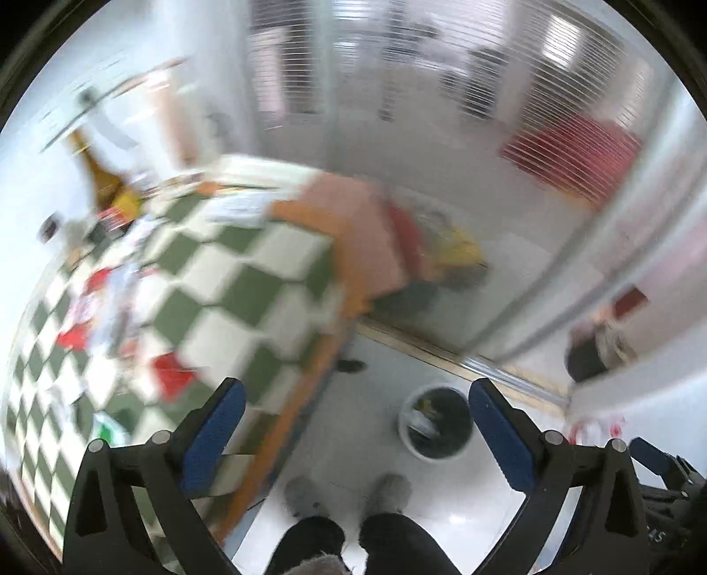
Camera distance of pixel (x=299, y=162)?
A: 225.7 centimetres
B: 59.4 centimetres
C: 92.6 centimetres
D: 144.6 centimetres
B: 59.4 centimetres
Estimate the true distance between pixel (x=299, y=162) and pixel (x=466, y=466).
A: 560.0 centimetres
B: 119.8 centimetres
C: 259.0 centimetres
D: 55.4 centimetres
B: 119.8 centimetres
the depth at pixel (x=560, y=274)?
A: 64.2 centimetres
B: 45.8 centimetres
B: 45.8 centimetres
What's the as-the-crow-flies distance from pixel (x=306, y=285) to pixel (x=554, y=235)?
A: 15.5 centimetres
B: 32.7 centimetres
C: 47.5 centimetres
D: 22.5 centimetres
C: 47.5 centimetres
